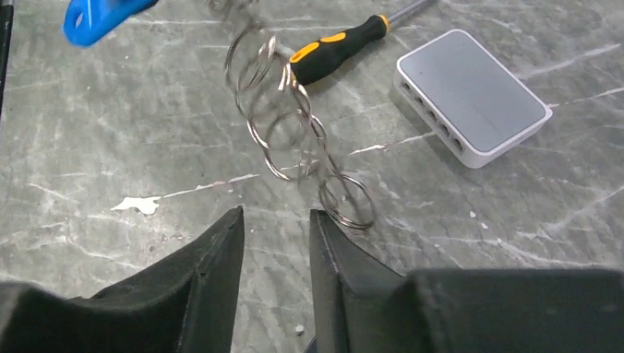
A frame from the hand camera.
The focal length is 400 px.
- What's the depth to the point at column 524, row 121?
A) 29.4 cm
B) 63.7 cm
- A) 29.4 cm
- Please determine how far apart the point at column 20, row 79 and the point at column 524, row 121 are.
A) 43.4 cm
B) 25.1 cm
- A) 43.4 cm
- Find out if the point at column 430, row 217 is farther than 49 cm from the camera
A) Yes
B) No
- B) No
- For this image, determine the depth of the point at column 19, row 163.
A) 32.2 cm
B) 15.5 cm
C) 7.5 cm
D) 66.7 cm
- A) 32.2 cm
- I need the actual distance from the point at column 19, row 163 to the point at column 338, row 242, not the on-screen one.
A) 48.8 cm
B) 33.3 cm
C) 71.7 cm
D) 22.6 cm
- B) 33.3 cm
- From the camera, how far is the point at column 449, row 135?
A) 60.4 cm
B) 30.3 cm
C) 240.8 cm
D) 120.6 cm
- B) 30.3 cm
